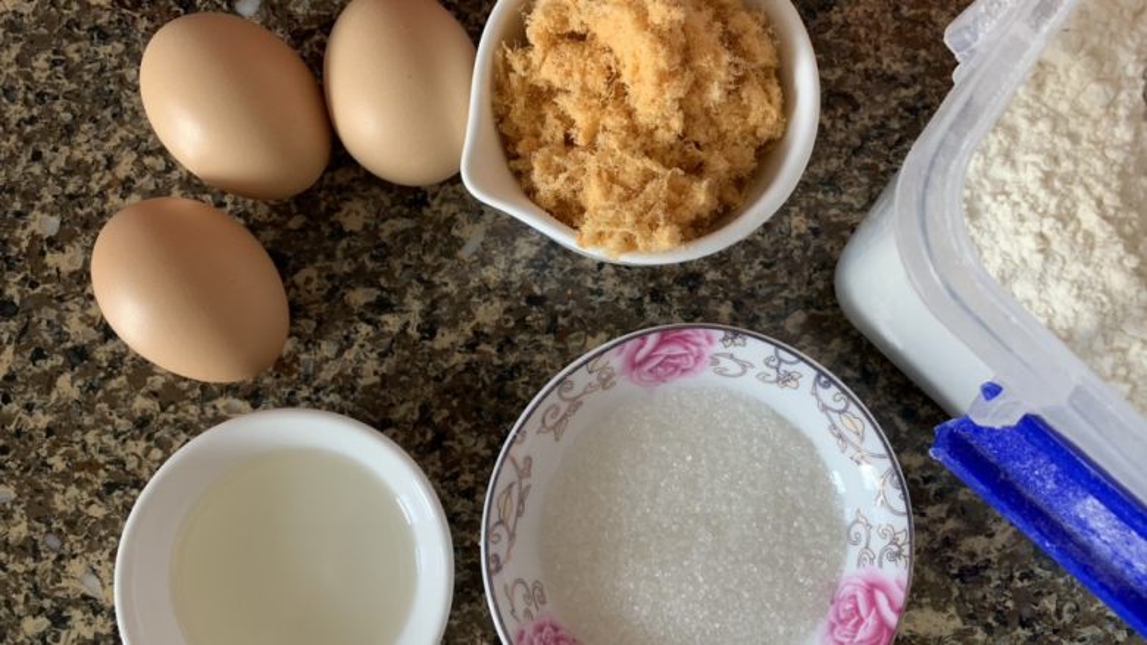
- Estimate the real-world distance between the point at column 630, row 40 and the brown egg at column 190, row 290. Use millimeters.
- 128 mm
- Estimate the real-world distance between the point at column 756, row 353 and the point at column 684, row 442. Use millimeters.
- 35 mm
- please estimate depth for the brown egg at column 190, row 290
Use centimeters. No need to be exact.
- 40 cm
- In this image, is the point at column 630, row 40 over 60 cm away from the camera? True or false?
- False
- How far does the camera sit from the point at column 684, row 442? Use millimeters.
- 441 mm
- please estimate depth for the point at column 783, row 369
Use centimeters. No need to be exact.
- 43 cm
